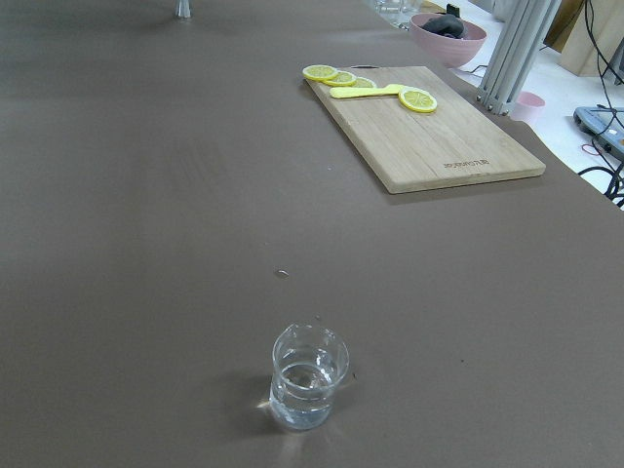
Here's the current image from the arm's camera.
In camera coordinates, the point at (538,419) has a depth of 34.7 cm.
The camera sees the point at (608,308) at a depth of 44.7 cm.
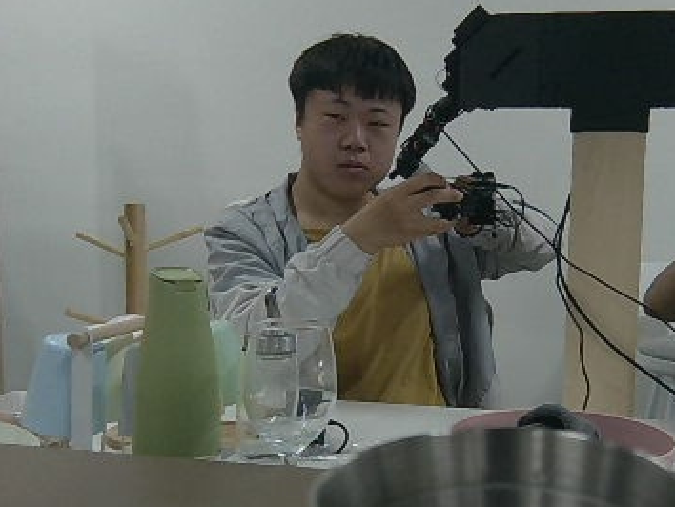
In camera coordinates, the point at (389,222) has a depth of 126.6 cm.
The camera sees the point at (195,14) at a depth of 267.1 cm.
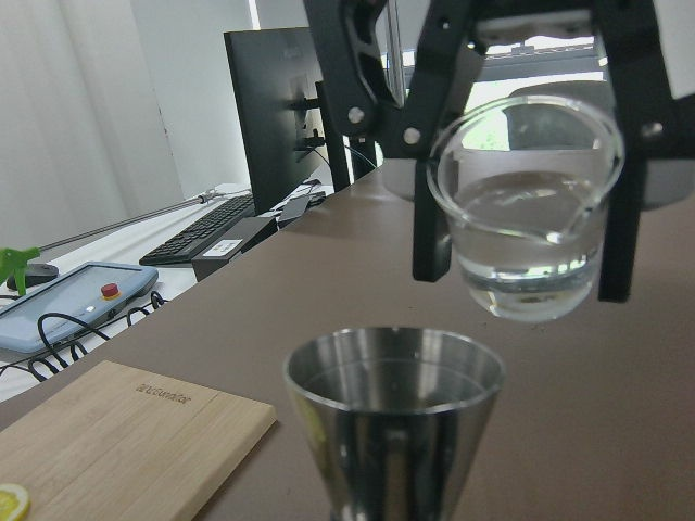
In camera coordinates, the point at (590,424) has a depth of 41.3 cm.
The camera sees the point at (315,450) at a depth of 24.1 cm.
